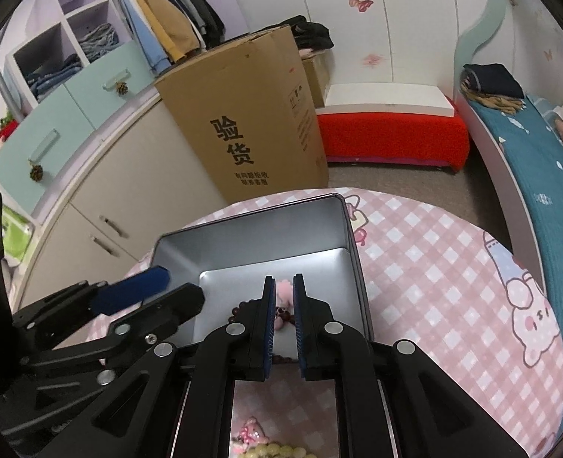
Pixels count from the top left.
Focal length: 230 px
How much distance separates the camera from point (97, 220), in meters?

0.539 meters

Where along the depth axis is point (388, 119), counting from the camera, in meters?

0.874 meters

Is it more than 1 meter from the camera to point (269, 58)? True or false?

false

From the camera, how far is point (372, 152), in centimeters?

105.8 centimeters

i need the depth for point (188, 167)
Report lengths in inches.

35.2 inches

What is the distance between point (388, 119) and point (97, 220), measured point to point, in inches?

46.8 inches

